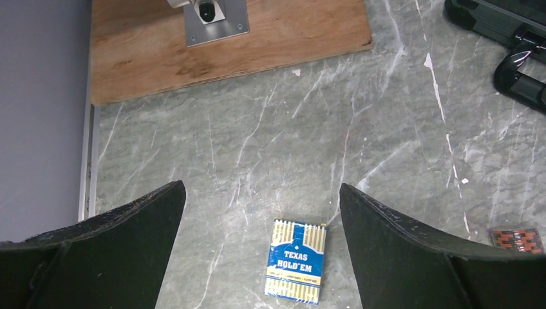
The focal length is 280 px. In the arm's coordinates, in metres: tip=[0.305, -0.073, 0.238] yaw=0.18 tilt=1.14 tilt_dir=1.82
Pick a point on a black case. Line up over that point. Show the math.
Black case: at (508, 20)
Spot straight below the gripper: (292, 211)
Offset right in the picture ≈ 0.258 m
Offset up in the picture ≈ 0.216 m
Picture right, in the arm's axes = (cos(yaw), sin(yaw)) = (cos(0.18), sin(0.18)) = (0.984, 0.179)
Picture up, in the arm's axes = (-sin(yaw), cos(yaw)) = (-0.179, 0.984)
Move = offset right * picture right + offset up * picture up = 0.258 * (0.984, 0.179) + 0.216 * (-0.179, 0.984) = (0.215, 0.259) m
New position = tip + move = (0.305, -0.073) + (0.215, 0.259) = (0.520, 0.186) m
Length of the move = sqrt(0.215^2 + 0.259^2) = 0.337 m
Lined up before moving (within 0.02 m)? 0.337 >= 0.02, so no
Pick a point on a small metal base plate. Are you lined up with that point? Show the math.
Small metal base plate: at (201, 33)
Spot straight below the gripper: (292, 211)
Offset right in the picture ≈ -0.137 m
Offset up in the picture ≈ 0.266 m
Picture right, in the arm's axes = (cos(yaw), sin(yaw)) = (cos(0.18), sin(0.18)) = (0.984, 0.179)
Picture up, in the arm's axes = (-sin(yaw), cos(yaw)) = (-0.179, 0.984)
Move = offset right * picture right + offset up * picture up = -0.137 * (0.984, 0.179) + 0.266 * (-0.179, 0.984) = (-0.182, 0.237) m
New position = tip + move = (0.305, -0.073) + (-0.182, 0.237) = (0.123, 0.164) m
Length of the move = sqrt((-0.182)^2 + 0.237^2) = 0.299 m
Lined up (within 0.02 m)? 0.299 >= 0.02, so no
